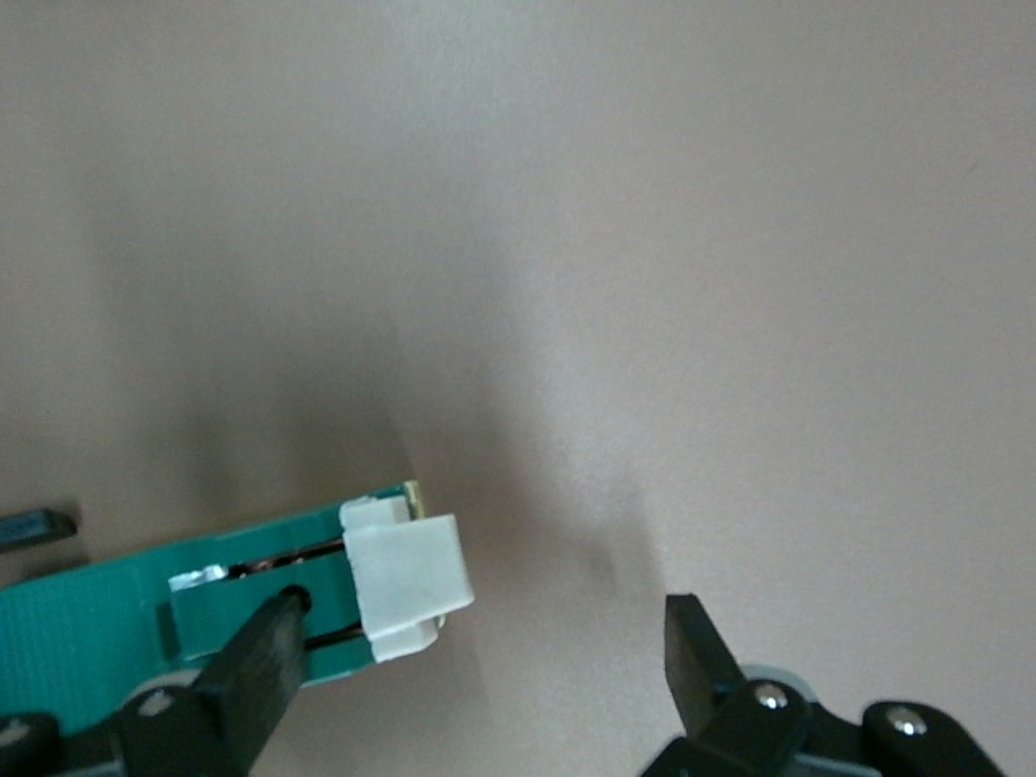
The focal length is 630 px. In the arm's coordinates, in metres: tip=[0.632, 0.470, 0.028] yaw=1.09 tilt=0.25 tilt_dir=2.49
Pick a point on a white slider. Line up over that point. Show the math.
White slider: at (405, 580)
Where the gripper would land: (482, 593)
Offset right in the picture ~ -0.017 m
Offset up in the picture ~ 0.014 m
Picture right, in the arm's axes = (cos(yaw), sin(yaw)) = (cos(1.09), sin(1.09)) = (0.462, 0.887)
Picture up, in the arm's axes = (-sin(yaw), cos(yaw)) = (-0.887, 0.462)
Move = offset right * picture right + offset up * picture up = -0.017 * (0.462, 0.887) + 0.014 * (-0.887, 0.462) = (-0.020, -0.009) m
Goal = tip + move = (0.632, 0.470) + (-0.020, -0.009) = (0.612, 0.461) m
Length of the move = sqrt((-0.020)**2 + (-0.009)**2) = 0.022 m
Lined up before the move (within 0.02 m)? 0.022 >= 0.02, so no
